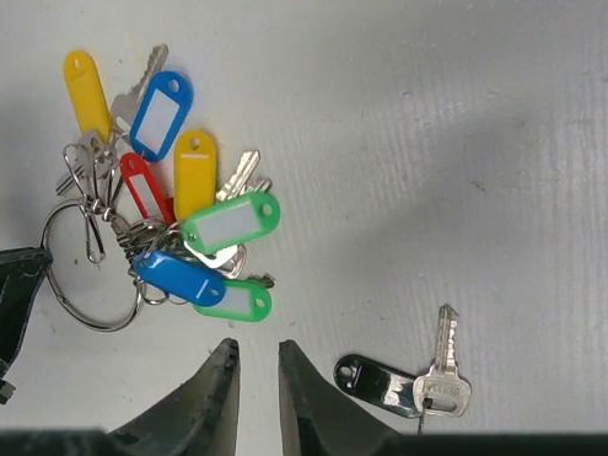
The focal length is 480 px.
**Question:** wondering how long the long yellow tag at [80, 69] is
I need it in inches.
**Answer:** 1.7 inches

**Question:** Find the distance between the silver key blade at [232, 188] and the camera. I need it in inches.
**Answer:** 9.3 inches

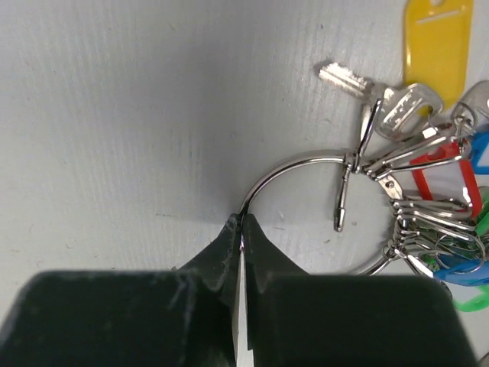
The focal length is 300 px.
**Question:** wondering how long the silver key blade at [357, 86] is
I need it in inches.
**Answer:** 0.9 inches

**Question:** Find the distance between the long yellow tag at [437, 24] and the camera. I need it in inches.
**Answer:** 4.2 inches

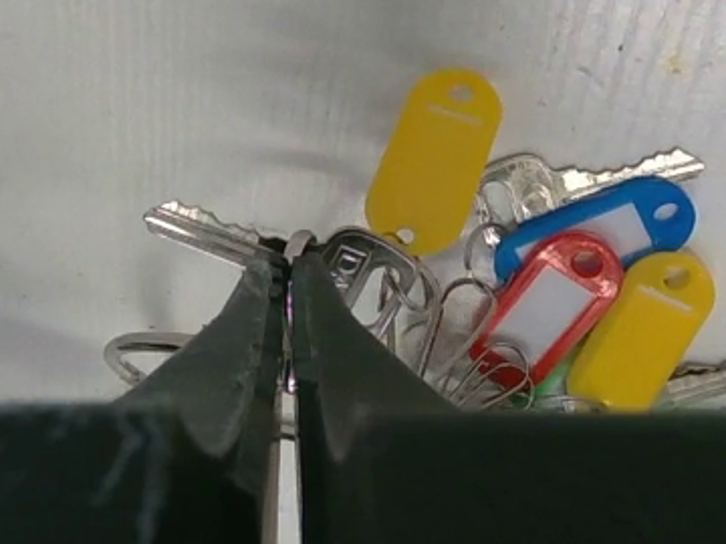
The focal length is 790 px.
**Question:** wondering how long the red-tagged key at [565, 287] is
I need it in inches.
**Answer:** 1.8 inches

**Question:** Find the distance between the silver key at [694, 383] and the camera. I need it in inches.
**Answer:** 7.9 inches

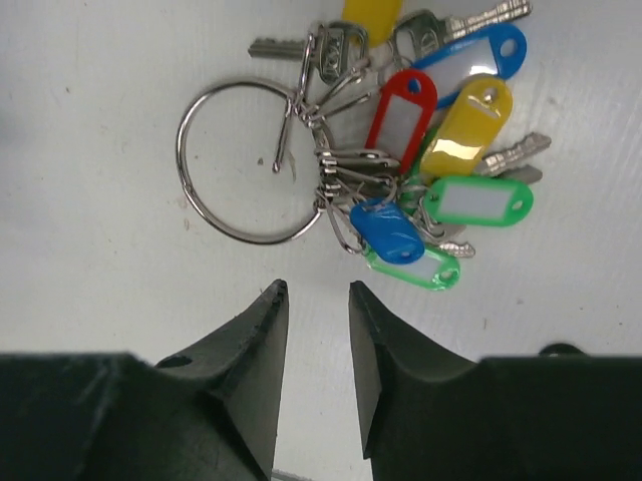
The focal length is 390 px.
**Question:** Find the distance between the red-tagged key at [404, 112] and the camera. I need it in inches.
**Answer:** 6.3 inches

